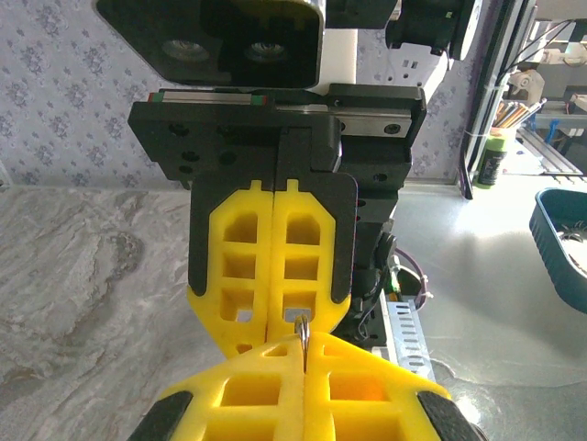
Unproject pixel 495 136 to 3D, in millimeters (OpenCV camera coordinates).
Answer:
(382, -164, 689)

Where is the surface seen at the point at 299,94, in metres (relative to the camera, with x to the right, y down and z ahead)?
(0.001, -0.046, 0.130)

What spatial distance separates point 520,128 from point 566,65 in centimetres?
22.9

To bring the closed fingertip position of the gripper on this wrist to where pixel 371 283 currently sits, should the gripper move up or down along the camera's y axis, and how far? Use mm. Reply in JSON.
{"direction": "down", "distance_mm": 45}

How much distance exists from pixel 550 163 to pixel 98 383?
988 mm

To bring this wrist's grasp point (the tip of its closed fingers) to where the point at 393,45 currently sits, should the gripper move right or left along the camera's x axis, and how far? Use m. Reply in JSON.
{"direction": "right", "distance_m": 0.109}

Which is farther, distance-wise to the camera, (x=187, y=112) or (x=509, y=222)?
(x=509, y=222)

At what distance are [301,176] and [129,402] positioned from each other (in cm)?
39.3

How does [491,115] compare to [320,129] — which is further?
[491,115]

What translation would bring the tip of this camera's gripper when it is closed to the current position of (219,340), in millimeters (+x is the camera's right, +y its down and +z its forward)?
(-25, 1, 16)

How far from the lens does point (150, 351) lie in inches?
17.26

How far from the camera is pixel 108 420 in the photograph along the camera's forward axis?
0.374m

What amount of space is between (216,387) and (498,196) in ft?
2.564

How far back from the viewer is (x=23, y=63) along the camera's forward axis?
26.14 inches

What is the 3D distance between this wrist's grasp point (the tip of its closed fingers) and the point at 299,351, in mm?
15

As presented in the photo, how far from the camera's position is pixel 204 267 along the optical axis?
0.365 ft

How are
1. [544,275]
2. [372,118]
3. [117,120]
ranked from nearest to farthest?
[372,118]
[544,275]
[117,120]

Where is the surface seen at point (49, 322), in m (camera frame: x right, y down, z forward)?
(-0.327, 0.133, 0.469)

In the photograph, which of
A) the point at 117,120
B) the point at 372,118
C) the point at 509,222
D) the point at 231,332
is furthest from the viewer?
the point at 117,120

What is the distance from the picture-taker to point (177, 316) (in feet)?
1.576

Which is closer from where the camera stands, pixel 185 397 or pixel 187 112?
pixel 185 397

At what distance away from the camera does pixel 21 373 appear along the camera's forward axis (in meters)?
0.413

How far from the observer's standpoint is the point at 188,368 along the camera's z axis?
422 mm

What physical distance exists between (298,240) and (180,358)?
14.82 inches

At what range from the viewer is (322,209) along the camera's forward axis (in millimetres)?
112

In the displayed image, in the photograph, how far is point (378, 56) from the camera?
0.590 metres
